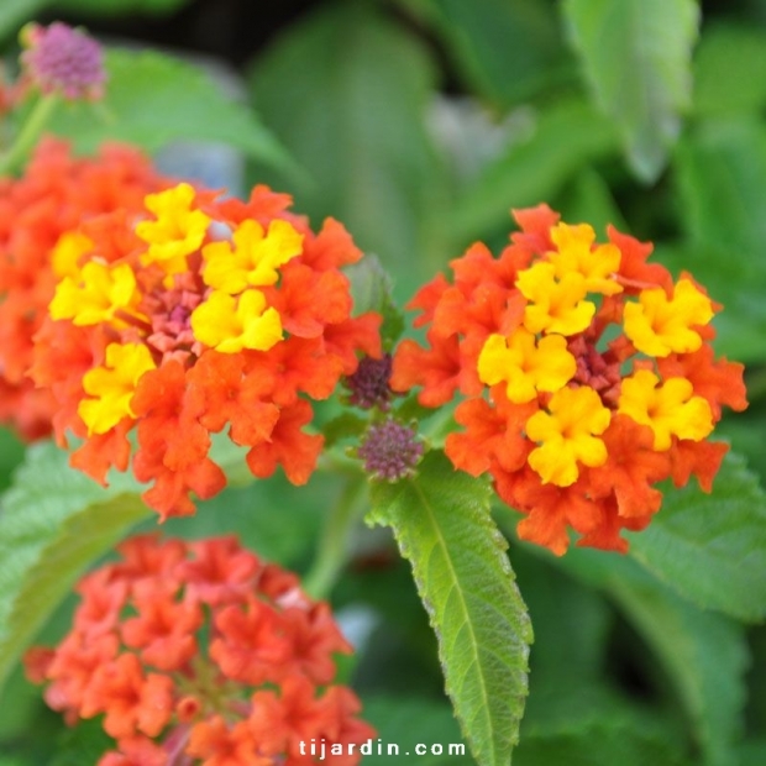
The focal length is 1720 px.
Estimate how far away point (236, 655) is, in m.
0.18
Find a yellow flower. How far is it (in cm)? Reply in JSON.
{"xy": [665, 408], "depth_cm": 16.5}
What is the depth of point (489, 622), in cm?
16.5
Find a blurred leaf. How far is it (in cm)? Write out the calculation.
Position in the image: (164, 110)
Edges: (61, 108), (286, 152)
Apparent size = sqrt((286 - 61)**2 + (152 - 108)**2) = 229 px
Physical size ~ 3.3 cm
Depth = focal length * physical size / apparent size = 1720 * 3.3 / 229 = 24.8 cm
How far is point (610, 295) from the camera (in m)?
0.17
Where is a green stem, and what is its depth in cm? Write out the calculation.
Position in the image: (335, 540)
Edges: (314, 597), (360, 473)
Apparent size = sqrt((360 - 314)**2 + (597 - 473)**2) = 132 px
Physical size ~ 1.6 cm
Depth = focal length * physical size / apparent size = 1720 * 1.6 / 132 = 20.8 cm
